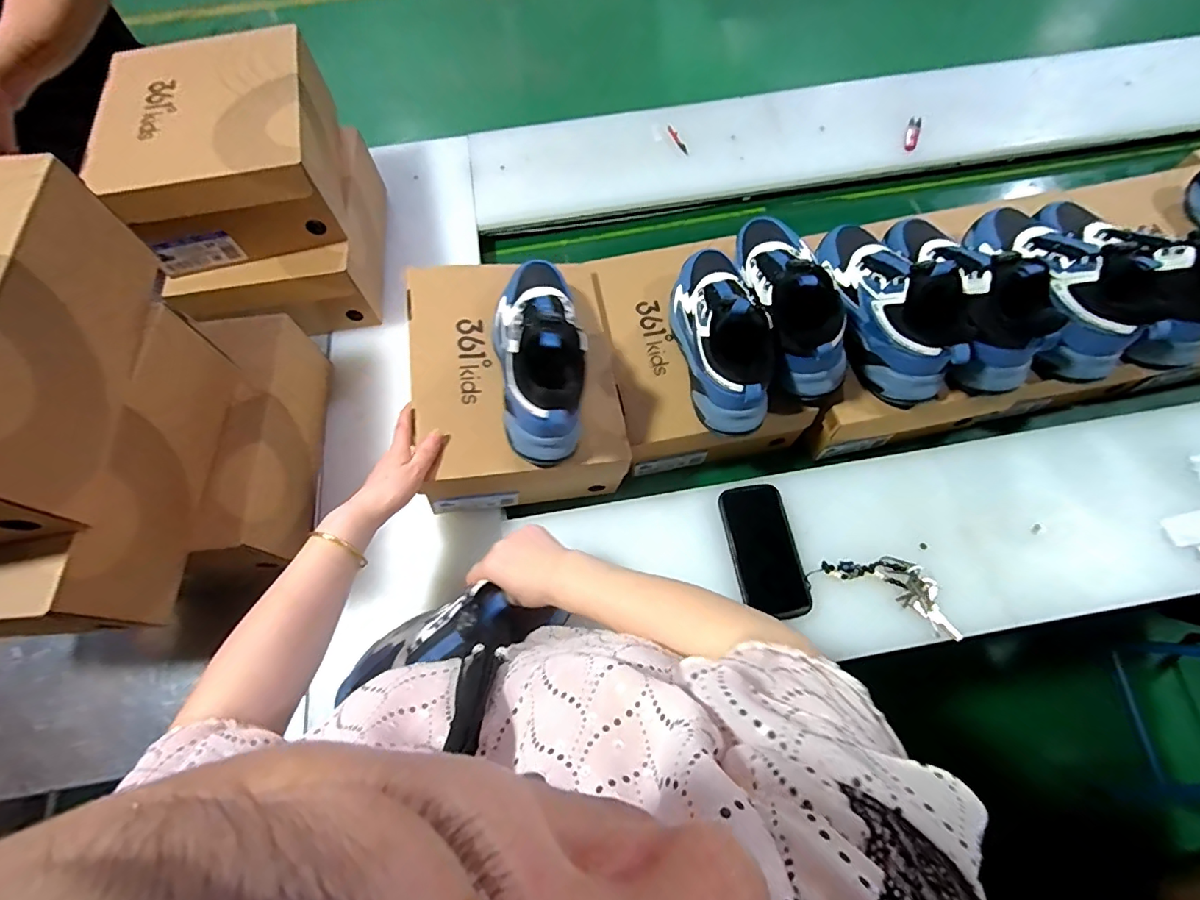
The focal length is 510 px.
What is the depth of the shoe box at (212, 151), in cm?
70.0
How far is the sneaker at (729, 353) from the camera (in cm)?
61.6
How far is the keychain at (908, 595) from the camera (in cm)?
62.6
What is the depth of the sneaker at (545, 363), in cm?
56.8
